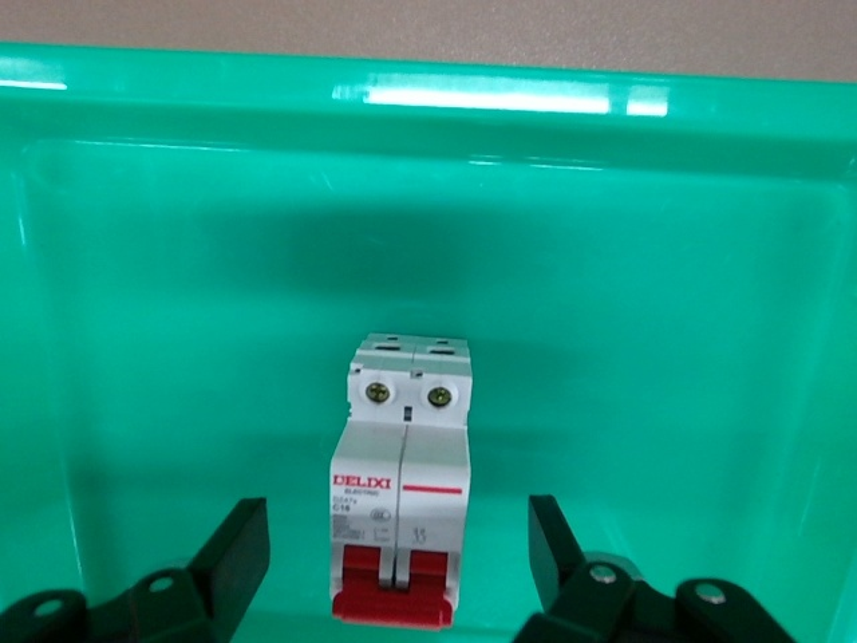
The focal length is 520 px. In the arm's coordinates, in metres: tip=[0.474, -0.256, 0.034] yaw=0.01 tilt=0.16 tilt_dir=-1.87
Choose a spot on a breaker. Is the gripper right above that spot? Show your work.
Breaker: pixel (399, 468)
Where the gripper would land: (397, 512)
Error right in the picture ≈ 0.003 m
Error up in the picture ≈ 0.028 m
Picture right, in the arm's axes = (cos(yaw), sin(yaw)) = (cos(0.01), sin(0.01)) = (1.000, 0.010)
Picture up, in the arm's axes = (-sin(yaw), cos(yaw)) = (-0.010, 1.000)
Move = error right × picture right + error up × picture up = 0.003 × (1.000, 0.010) + 0.028 × (-0.010, 1.000) = (0.003, 0.028) m
Goal = tip + move = (0.474, -0.256) + (0.003, 0.028) = (0.477, -0.228) m
Length of the move = √(0.003² + 0.028²) = 0.028 m
Lined up (within 0.02 m)? 0.028 ≥ 0.02, so no
